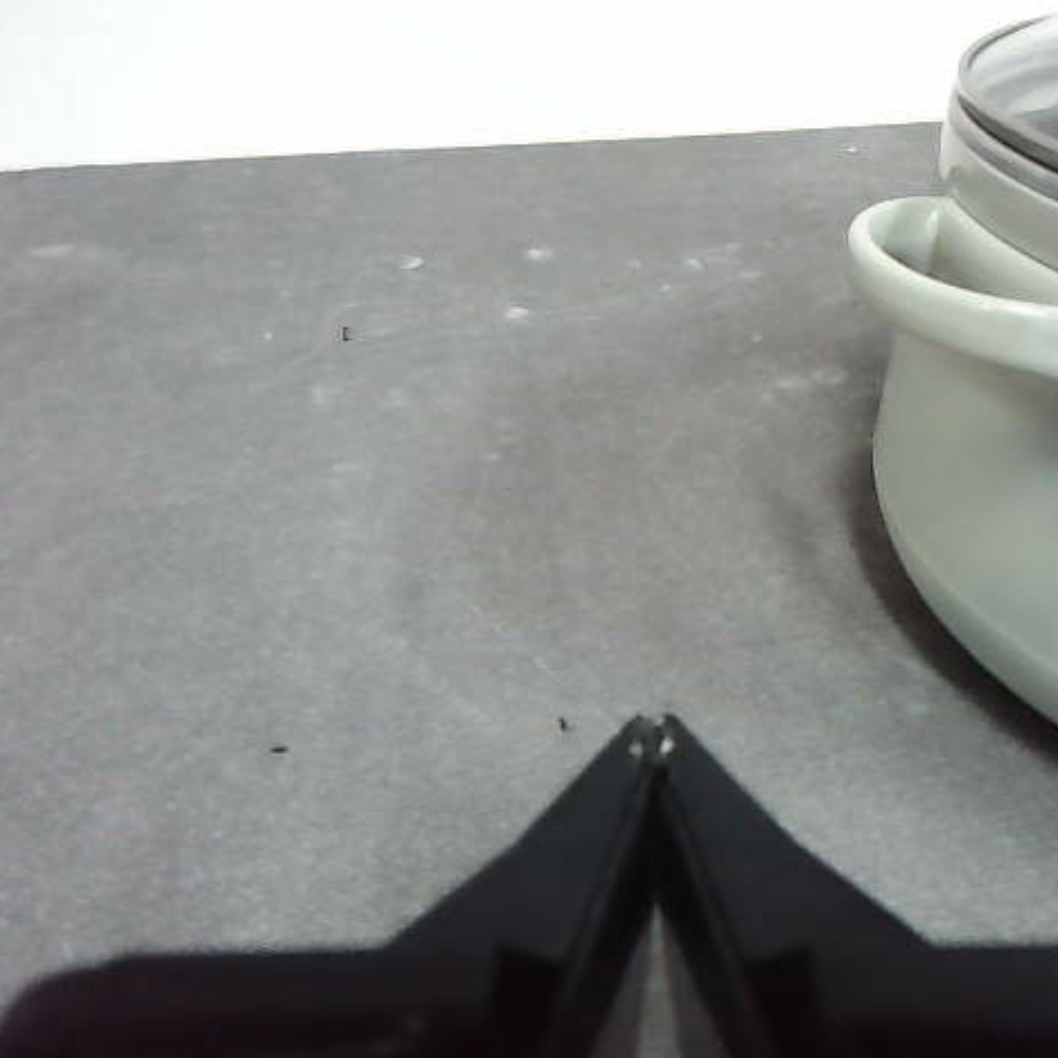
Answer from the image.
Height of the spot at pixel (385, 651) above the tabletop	0.0cm
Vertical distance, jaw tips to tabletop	9.8cm
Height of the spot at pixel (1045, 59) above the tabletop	13.3cm
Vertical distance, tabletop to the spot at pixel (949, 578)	3.7cm
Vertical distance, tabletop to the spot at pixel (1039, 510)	7.1cm
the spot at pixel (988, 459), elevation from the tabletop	7.4cm
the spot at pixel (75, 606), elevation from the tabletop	0.0cm
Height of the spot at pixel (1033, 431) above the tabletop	8.8cm
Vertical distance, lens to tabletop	19.9cm
